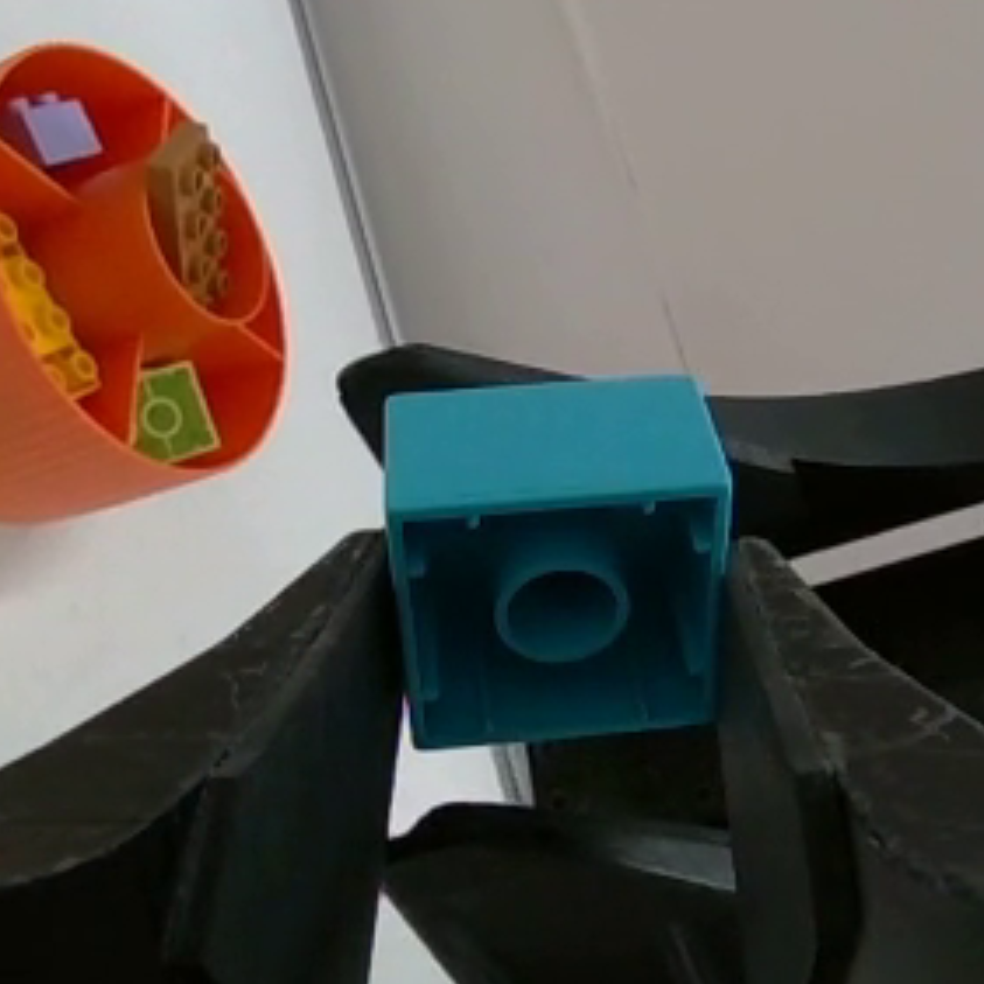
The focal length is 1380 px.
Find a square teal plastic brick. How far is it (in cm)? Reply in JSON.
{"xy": [555, 509], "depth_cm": 12.5}
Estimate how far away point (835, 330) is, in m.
0.797
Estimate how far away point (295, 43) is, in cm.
80.9
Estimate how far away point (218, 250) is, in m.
0.459
